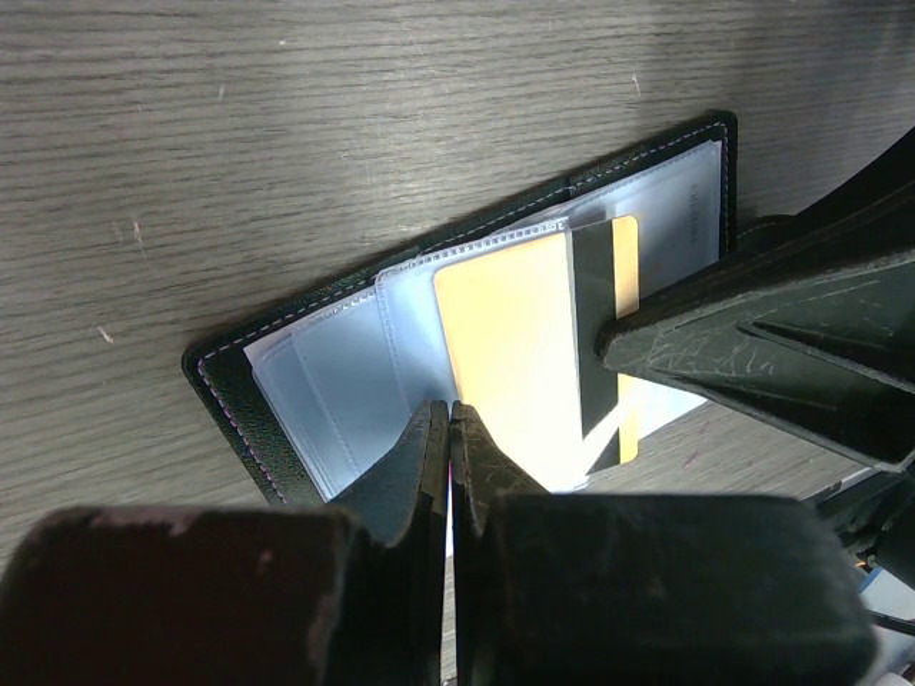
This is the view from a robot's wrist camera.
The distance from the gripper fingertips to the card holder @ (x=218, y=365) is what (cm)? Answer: about 5.8 centimeters
